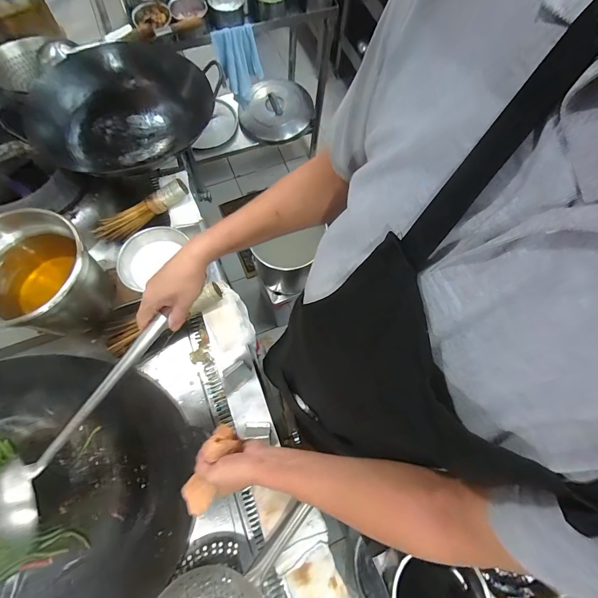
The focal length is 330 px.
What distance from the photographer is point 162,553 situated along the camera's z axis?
0.519 m

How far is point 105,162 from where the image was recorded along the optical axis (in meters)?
0.830

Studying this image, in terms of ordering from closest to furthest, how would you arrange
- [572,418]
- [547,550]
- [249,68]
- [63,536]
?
[572,418] < [547,550] < [63,536] < [249,68]

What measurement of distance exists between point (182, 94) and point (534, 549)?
107.0cm

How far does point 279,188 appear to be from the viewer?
47.6 centimetres

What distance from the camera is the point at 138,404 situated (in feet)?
1.933

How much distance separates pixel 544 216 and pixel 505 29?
0.341 ft

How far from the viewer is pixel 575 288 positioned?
0.149 m

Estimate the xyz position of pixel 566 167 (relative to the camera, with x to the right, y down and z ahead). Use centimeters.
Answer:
(11.8, -5.8, 14.5)

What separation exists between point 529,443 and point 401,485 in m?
0.232

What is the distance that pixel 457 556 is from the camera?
31.4 cm

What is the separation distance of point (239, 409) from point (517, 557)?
0.557 metres

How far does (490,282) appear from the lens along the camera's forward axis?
17.7 centimetres

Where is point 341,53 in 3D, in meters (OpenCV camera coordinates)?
(0.264, -1.535, 2.051)

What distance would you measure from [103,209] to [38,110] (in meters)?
0.255

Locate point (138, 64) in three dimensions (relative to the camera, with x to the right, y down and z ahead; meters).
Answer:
(-0.416, -0.609, 0.853)

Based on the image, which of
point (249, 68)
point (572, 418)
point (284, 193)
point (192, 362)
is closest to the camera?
point (572, 418)

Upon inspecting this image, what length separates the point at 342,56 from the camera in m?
2.091

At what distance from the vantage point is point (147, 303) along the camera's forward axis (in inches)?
18.18

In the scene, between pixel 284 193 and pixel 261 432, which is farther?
pixel 261 432

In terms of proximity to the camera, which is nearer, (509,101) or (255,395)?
(509,101)

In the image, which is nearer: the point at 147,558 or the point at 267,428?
the point at 147,558

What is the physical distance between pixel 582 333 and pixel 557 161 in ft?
0.256
